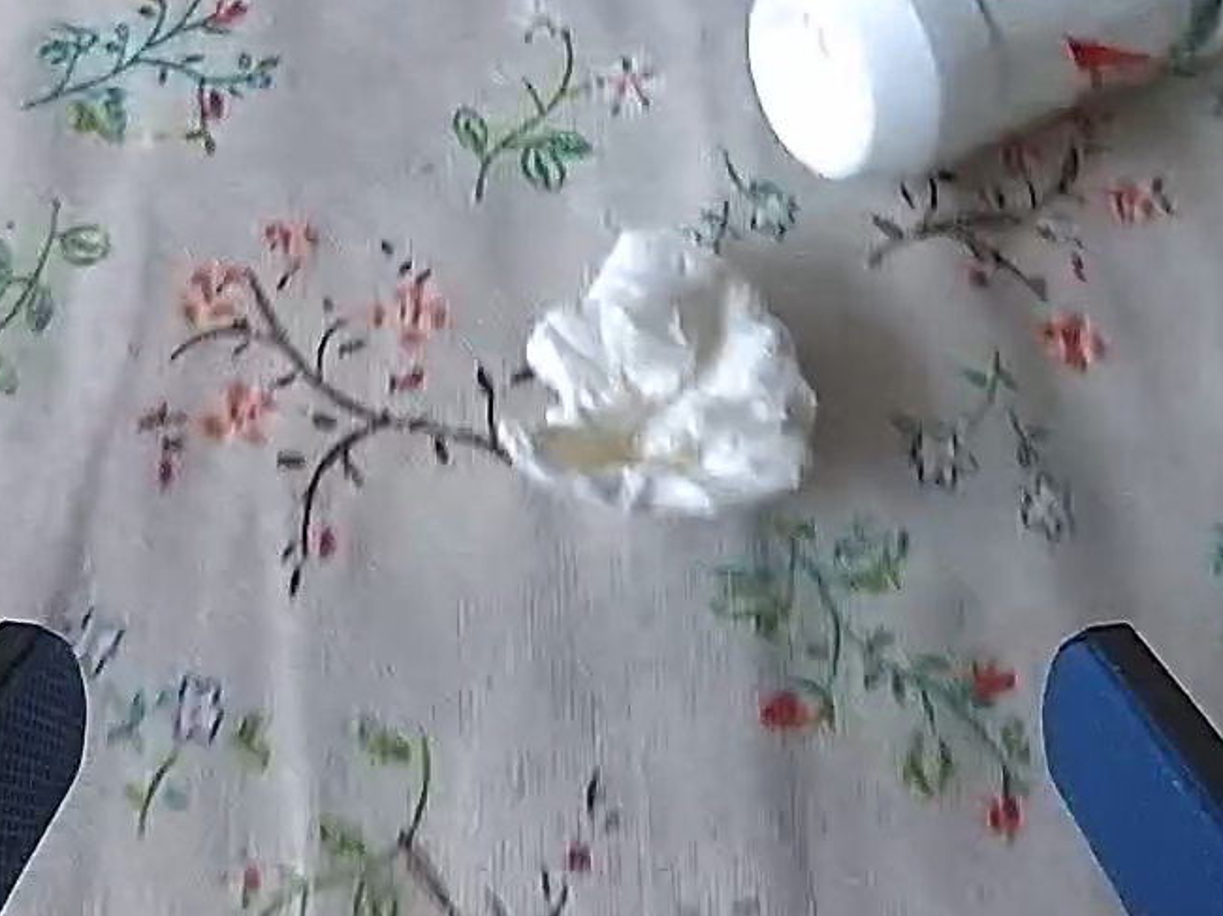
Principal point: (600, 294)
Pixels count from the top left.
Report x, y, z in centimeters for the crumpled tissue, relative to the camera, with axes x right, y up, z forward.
1.0, -0.9, 13.7
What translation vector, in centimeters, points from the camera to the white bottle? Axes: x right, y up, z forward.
5.9, 3.8, 14.3
